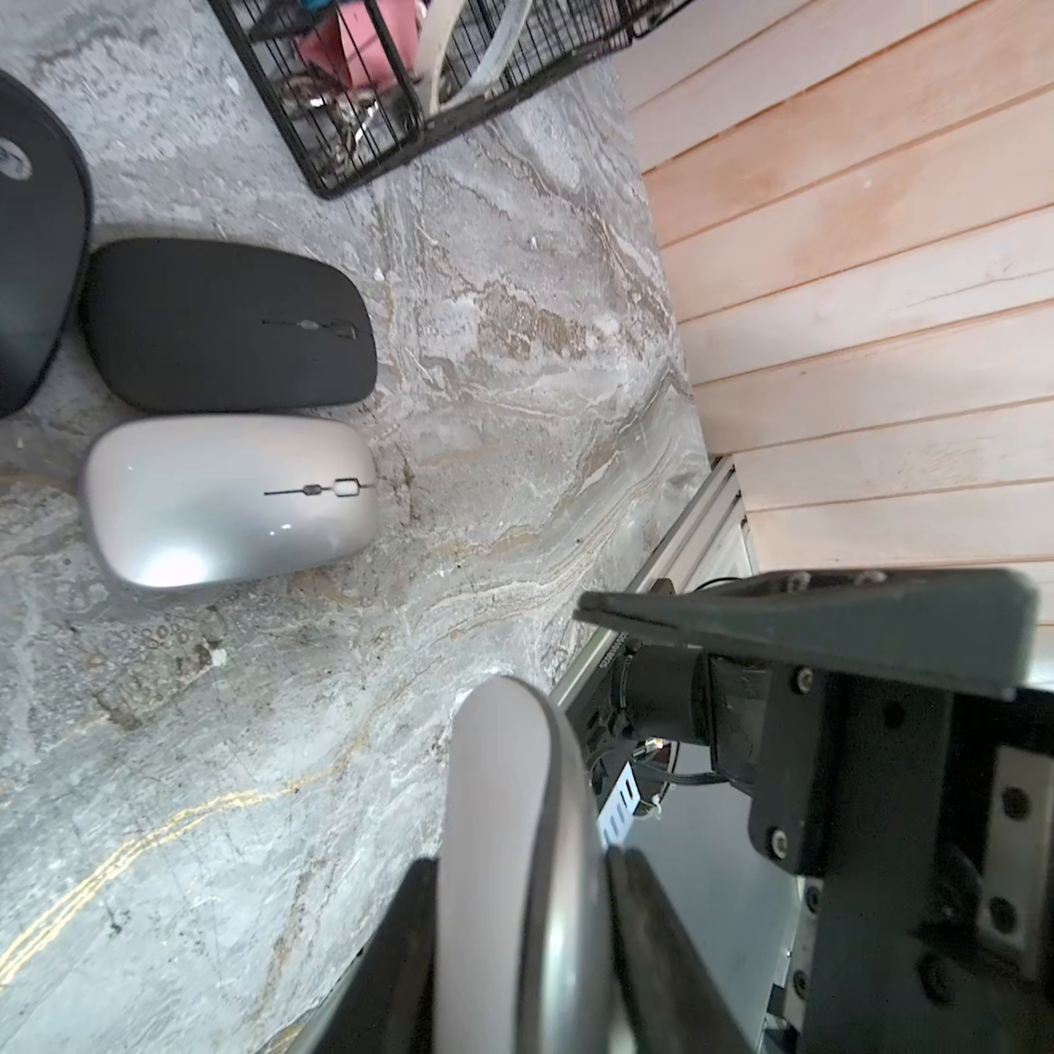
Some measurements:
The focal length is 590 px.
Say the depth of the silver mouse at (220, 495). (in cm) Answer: around 21 centimetres
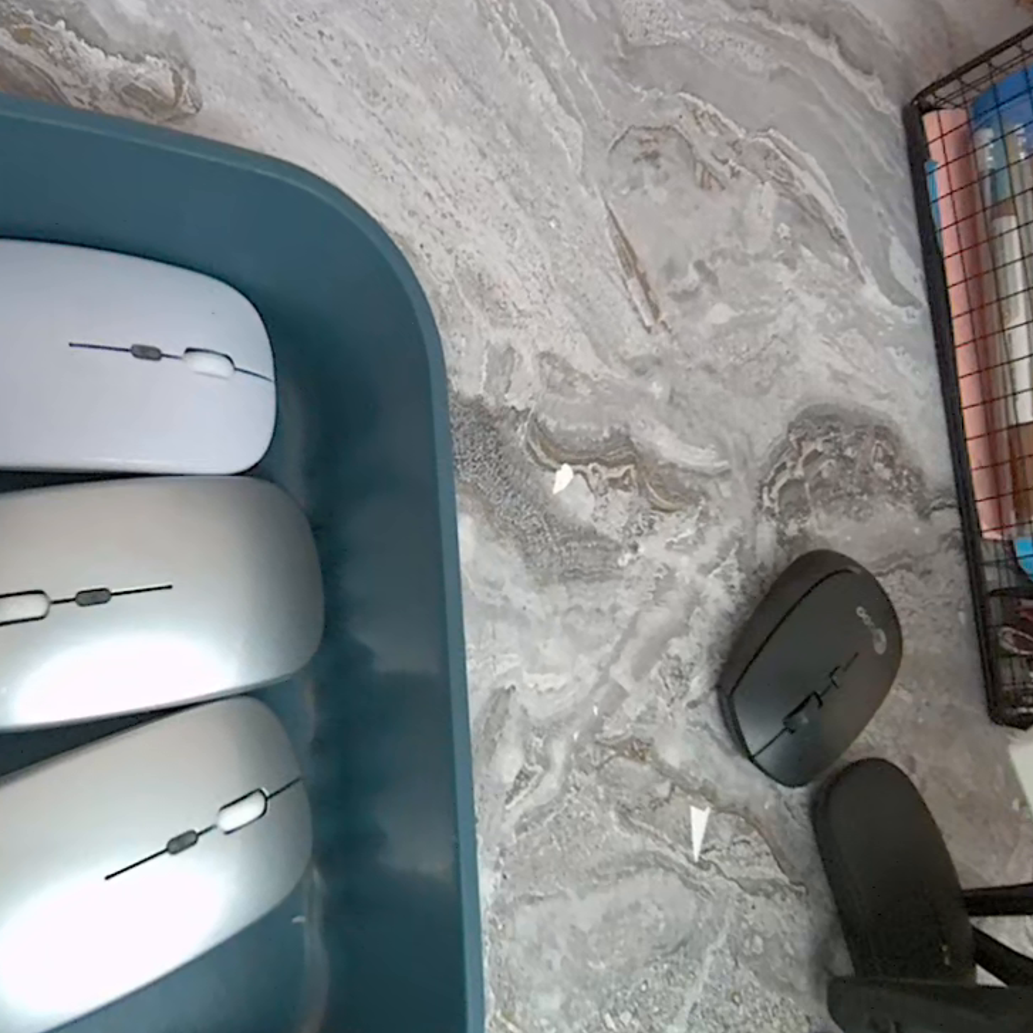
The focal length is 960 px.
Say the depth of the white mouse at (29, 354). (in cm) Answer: around 24 centimetres
